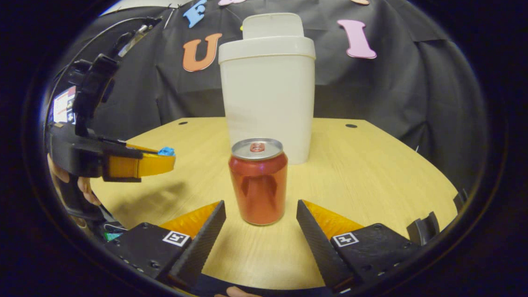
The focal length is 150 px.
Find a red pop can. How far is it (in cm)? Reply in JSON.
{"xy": [258, 181], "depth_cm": 14.0}
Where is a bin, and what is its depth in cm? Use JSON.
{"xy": [267, 87], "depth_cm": 26.4}
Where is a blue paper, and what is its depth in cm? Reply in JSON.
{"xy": [166, 151], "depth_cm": 20.4}
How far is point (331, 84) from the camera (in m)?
0.643
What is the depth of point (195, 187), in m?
0.249
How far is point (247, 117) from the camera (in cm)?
29.9
